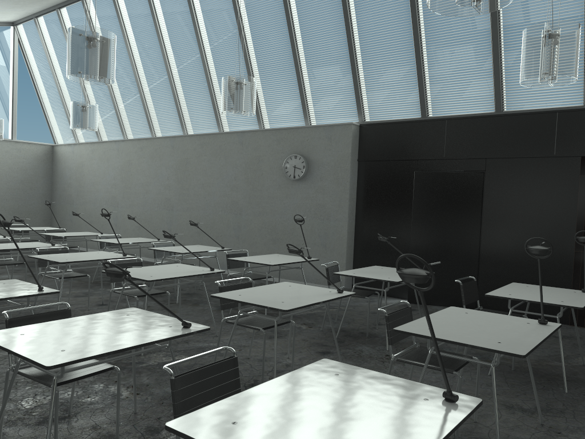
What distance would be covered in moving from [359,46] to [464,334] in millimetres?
5443

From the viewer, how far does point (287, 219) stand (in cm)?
819

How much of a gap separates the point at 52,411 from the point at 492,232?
561 cm

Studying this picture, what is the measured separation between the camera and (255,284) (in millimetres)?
8054

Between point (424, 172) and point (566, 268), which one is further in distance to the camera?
point (424, 172)

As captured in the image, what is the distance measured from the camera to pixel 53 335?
248 cm

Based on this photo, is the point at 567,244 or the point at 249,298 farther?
the point at 567,244

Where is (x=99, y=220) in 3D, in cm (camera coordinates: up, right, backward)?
(-2, -437, -1146)

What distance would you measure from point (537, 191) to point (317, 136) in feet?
10.6

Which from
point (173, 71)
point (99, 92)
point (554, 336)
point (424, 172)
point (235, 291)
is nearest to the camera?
point (235, 291)

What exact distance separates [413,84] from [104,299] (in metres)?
5.02

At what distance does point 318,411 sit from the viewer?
171cm

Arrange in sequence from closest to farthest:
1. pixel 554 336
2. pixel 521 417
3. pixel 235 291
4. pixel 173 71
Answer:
1. pixel 521 417
2. pixel 235 291
3. pixel 554 336
4. pixel 173 71

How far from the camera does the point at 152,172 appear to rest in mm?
10285

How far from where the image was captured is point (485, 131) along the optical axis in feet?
21.4

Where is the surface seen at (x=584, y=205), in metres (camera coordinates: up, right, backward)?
(0.16, 3.36, -5.83)

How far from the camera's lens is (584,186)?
230 inches

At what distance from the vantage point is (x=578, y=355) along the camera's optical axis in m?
4.75

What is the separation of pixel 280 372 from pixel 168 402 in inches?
38.1

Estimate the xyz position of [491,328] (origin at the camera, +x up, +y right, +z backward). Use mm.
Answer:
(-635, 1153, -2942)

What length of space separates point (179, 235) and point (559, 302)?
287 inches

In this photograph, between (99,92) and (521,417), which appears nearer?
(521,417)

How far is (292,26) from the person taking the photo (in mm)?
7754
